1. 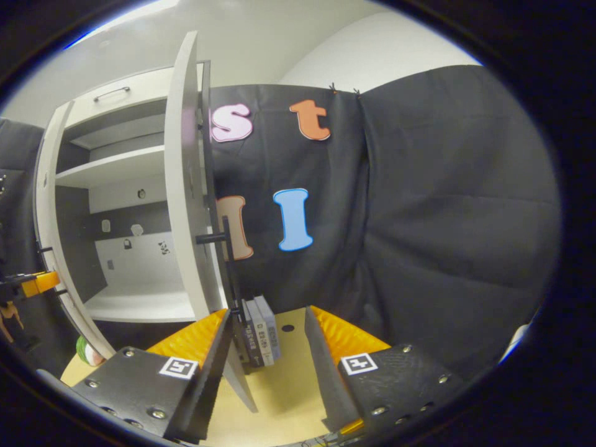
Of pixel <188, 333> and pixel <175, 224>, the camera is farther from pixel <175, 224>.
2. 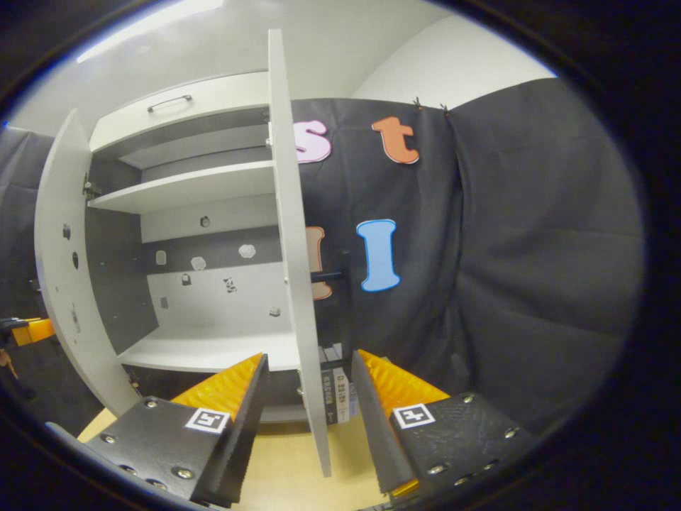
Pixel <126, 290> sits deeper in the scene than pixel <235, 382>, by 27.6 centimetres.
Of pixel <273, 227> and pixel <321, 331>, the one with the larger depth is pixel <321, 331>.
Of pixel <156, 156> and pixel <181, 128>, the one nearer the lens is pixel <181, 128>.
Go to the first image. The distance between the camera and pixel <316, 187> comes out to 84.6 centimetres.
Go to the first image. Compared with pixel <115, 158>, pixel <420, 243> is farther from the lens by 42.5 centimetres.
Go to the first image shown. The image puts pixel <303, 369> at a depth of 49.7 centimetres.
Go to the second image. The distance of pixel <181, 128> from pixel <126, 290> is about 45.7 centimetres.
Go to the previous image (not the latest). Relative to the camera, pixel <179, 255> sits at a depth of 13.2 centimetres.
